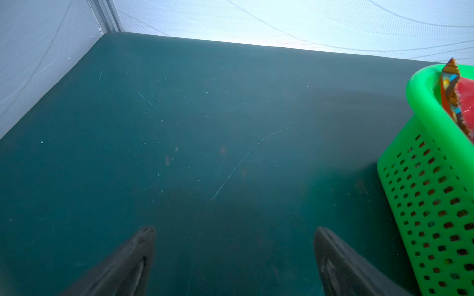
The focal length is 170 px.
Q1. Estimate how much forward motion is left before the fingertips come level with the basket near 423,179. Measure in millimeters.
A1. 43mm

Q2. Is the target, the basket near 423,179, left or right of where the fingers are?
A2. Right

